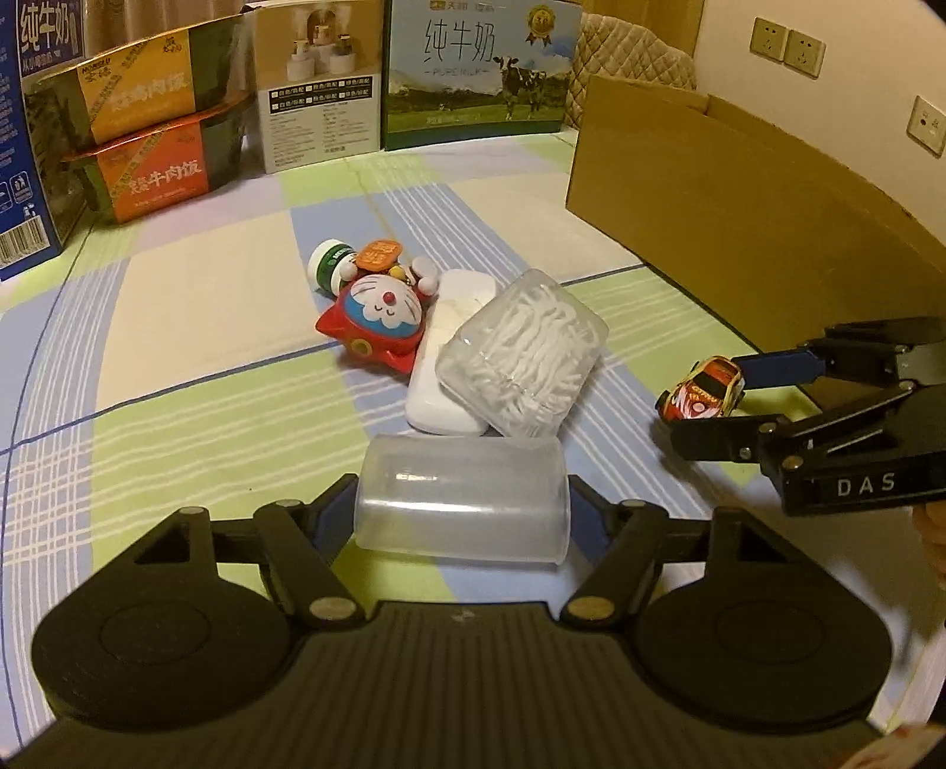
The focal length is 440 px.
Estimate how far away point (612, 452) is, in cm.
19.3
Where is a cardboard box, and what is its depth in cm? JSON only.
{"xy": [317, 54], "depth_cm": 31.6}
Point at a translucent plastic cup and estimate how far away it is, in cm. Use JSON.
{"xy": [448, 497], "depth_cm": 13.3}
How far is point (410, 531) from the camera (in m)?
0.131
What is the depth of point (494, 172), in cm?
40.6
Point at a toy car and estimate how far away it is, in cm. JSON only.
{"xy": [710, 391], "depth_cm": 17.7}
